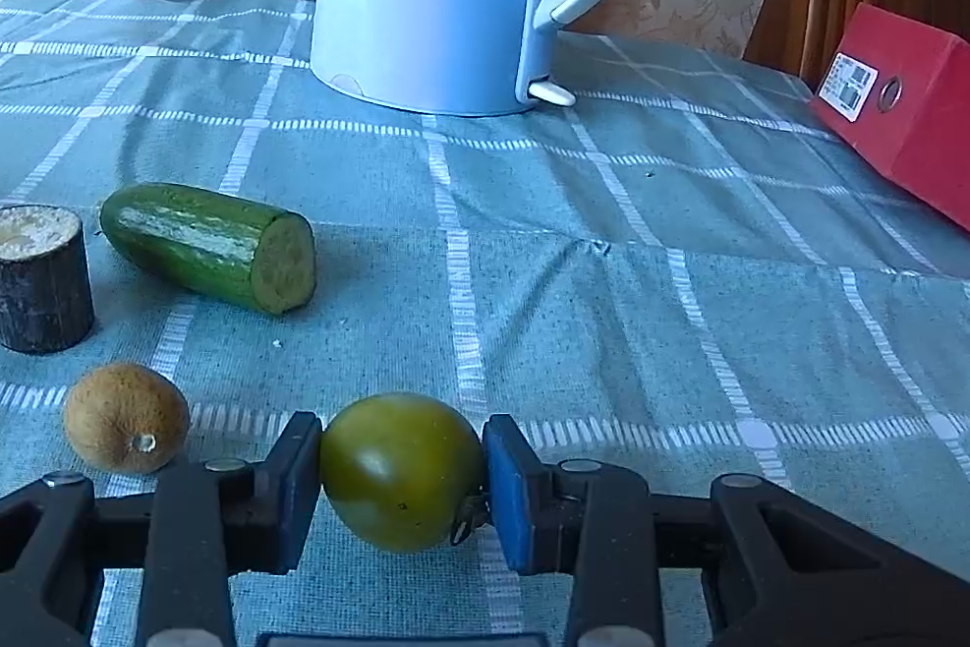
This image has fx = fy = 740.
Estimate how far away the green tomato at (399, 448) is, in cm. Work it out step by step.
Actual size ≈ 2.9 cm
Opposite edges: (391, 392), (415, 552)
Size in pixels = sqrt((415 - 391)^2 + (552 - 392)^2) = 162 px
Distance from the camera = focal length * actual size / size in pixels = 740 * 2.9 / 162 = 13.2 cm
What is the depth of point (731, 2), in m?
0.74
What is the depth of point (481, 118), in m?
0.41
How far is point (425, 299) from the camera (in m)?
0.25
